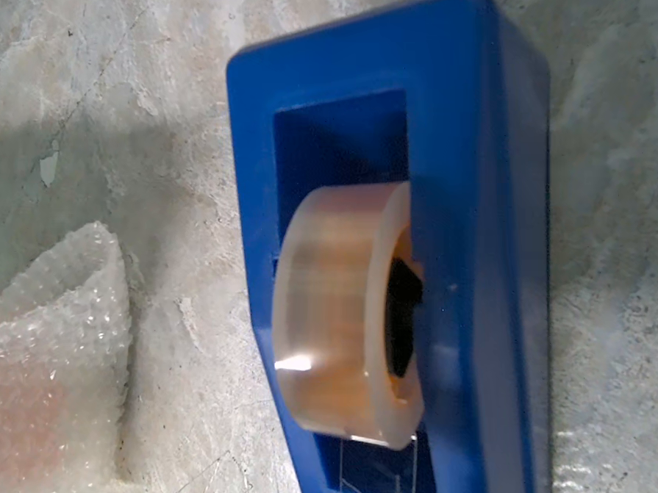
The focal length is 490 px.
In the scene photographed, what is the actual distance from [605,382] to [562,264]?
0.032 m

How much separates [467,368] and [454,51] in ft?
0.175

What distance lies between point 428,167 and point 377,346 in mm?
31

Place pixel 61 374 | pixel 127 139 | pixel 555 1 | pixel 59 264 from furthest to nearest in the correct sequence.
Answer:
pixel 127 139
pixel 61 374
pixel 59 264
pixel 555 1

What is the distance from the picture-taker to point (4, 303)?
0.537 ft

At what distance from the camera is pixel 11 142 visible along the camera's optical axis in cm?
27.2

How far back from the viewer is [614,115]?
5.43 inches

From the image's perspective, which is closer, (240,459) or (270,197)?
(270,197)

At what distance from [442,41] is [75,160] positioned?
218mm

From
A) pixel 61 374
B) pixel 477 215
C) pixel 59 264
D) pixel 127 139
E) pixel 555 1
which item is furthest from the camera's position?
pixel 127 139

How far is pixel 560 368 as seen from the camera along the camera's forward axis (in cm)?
14.6

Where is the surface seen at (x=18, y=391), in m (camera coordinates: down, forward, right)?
(0.052, 0.180, -0.119)

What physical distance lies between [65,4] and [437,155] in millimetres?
233

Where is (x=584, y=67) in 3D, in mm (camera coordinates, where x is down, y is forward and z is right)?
(-45, 140, 68)

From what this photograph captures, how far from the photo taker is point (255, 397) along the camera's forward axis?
0.202m

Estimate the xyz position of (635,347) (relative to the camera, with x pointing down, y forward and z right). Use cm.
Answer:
(2.6, 13.7, 8.1)

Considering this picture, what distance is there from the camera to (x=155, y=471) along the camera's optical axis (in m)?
0.238

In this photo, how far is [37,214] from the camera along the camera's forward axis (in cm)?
26.6

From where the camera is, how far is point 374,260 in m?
0.088

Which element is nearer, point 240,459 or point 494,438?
point 494,438

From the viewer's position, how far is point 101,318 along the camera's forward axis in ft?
0.636

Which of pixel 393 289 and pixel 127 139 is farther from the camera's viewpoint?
pixel 127 139

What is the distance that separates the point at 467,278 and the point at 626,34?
8.9 cm
